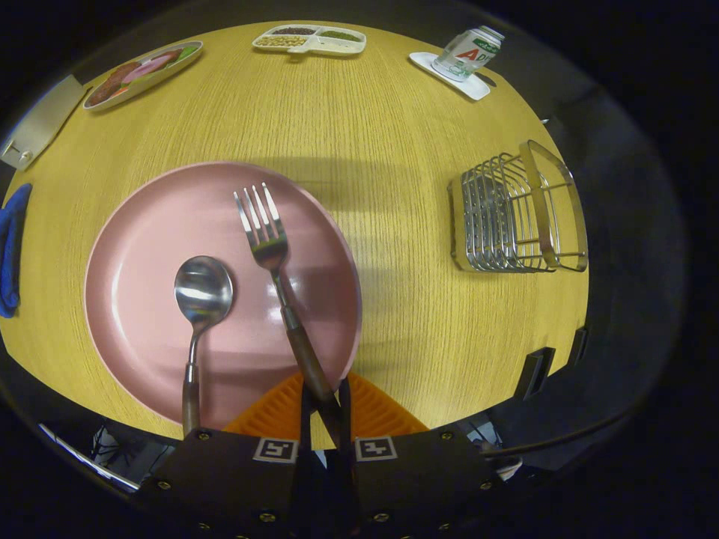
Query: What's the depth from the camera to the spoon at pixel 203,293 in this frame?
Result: 5.1 inches
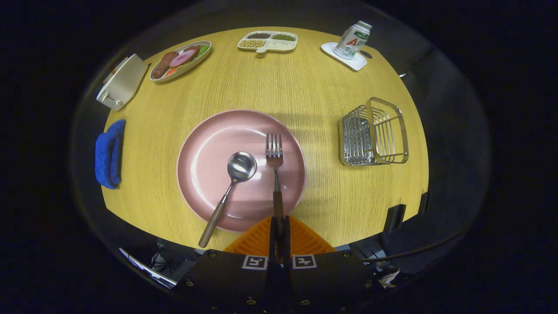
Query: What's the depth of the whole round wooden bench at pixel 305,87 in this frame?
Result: 9.8 inches
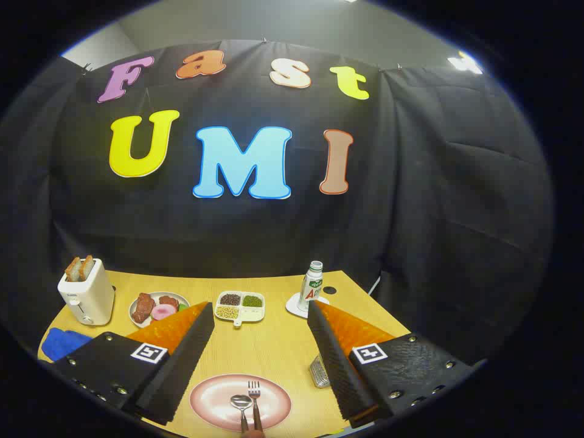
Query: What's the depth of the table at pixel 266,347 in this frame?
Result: 15.9 inches
